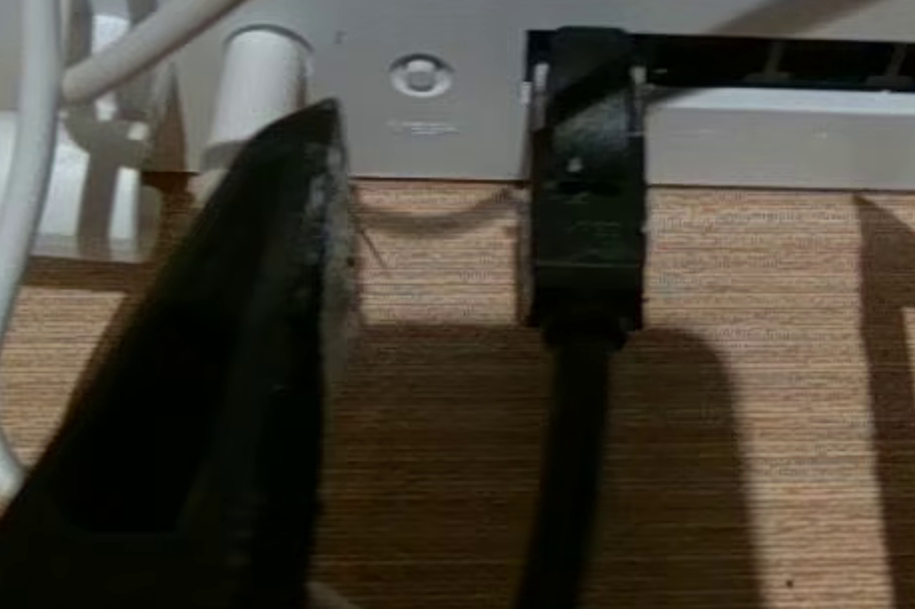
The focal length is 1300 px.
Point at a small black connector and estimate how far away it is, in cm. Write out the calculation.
Location: (588, 124)
Edges: (529, 184), (645, 187)
Span in the image = √((645 − 529)² + (187 − 184)²) = 116 px
True span ≈ 1.2 cm
Distance = focal length × true span / span in the image = 1300 × 1.2 / 116 = 13.4 cm
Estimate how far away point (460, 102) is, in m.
0.160
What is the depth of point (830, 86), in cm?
16.3
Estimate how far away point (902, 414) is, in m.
0.157
